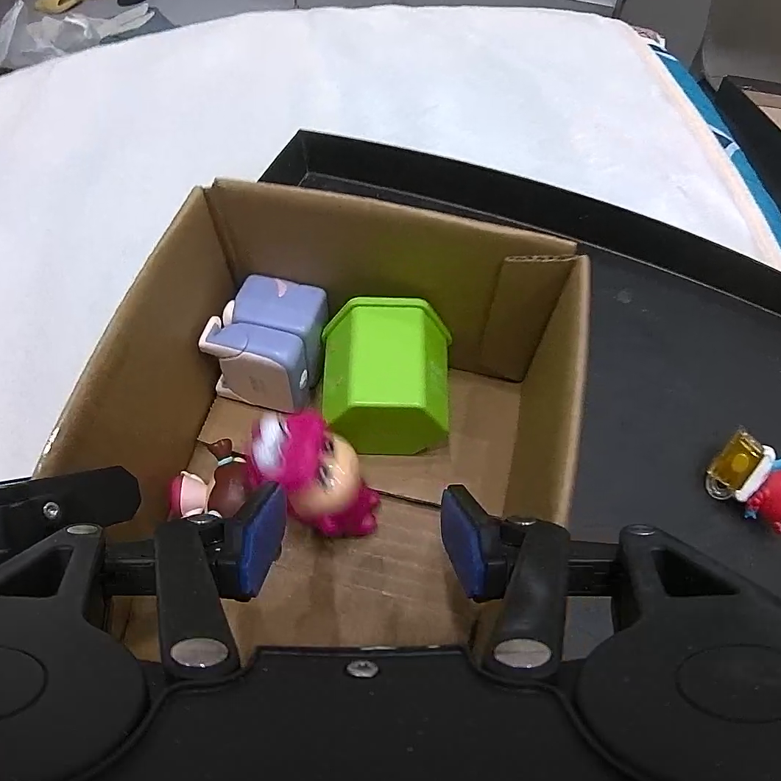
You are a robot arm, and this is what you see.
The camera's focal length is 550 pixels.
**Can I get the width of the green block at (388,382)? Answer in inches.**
approx. 2.0 inches

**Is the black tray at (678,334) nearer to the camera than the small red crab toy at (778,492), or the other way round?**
the small red crab toy

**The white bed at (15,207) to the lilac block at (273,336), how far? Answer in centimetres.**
approx. 27.0 centimetres

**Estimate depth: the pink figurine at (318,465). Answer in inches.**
approx. 7.5 inches

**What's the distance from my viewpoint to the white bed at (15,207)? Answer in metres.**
approx. 0.336 metres

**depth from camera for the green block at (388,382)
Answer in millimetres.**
approx. 206 millimetres

